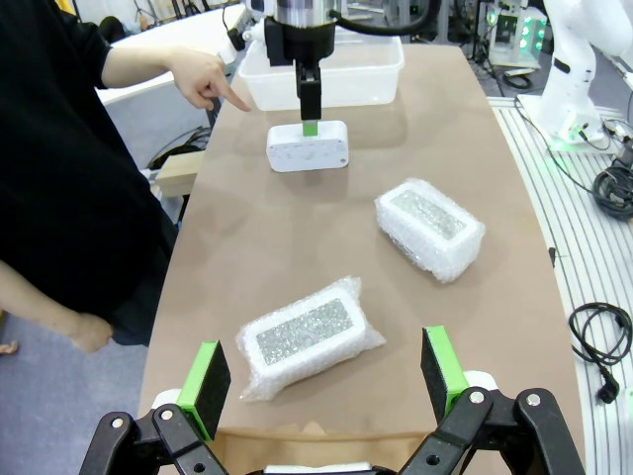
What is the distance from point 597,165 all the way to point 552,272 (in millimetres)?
522

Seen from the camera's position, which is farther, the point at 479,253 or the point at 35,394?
the point at 35,394

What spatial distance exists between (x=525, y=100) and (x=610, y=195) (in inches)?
14.78

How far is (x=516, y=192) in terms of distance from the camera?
54.3cm

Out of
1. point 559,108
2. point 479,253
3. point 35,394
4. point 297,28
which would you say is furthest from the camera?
point 35,394

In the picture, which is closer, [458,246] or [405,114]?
[458,246]

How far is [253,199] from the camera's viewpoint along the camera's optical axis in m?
0.599

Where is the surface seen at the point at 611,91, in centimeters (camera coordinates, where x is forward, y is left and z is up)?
(194.4, -227.4, 118.0)

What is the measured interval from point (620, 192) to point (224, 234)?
87.4cm

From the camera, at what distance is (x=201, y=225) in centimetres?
58.5

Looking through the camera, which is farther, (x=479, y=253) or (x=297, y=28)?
(x=479, y=253)

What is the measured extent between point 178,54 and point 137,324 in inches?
22.13

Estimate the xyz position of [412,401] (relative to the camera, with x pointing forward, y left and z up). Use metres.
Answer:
(0.395, -0.112, -0.190)

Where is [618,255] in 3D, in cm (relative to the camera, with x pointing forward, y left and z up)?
(58.6, -64.7, -2.7)

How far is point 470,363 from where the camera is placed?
40.9cm

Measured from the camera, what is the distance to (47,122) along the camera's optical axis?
403 mm

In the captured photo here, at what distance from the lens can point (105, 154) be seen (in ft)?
1.763

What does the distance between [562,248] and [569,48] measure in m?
0.462

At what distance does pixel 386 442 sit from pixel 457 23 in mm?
2799

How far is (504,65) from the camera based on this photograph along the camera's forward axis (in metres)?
2.270

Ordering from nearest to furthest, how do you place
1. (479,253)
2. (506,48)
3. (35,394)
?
(479,253) → (35,394) → (506,48)

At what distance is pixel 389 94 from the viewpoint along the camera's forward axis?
67.1 centimetres

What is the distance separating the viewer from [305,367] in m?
0.386
